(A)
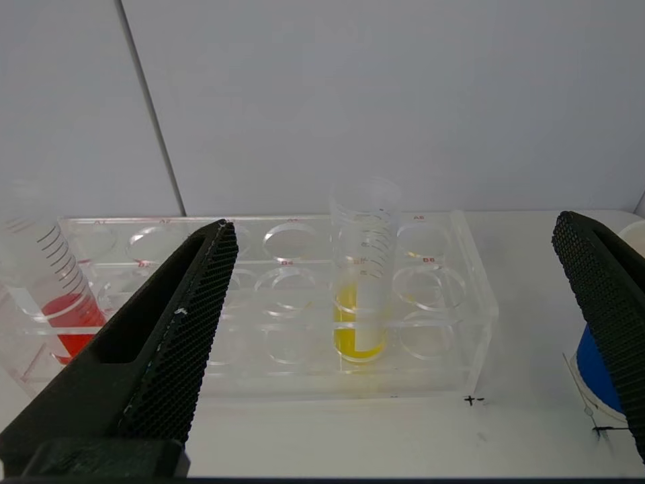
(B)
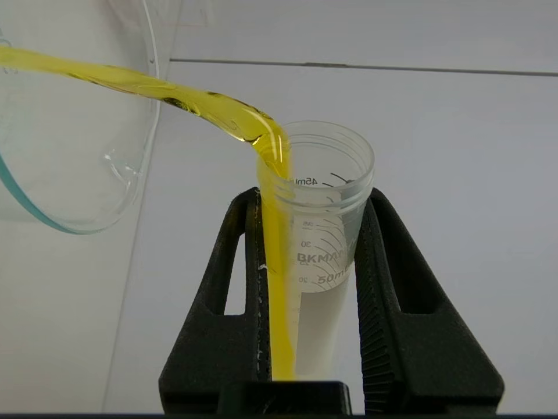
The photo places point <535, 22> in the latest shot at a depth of 16 inches.
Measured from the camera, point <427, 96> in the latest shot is 15 inches away.
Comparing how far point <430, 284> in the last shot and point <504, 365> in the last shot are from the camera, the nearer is point <430, 284> in the last shot.
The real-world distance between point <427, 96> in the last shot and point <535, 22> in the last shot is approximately 6 inches.
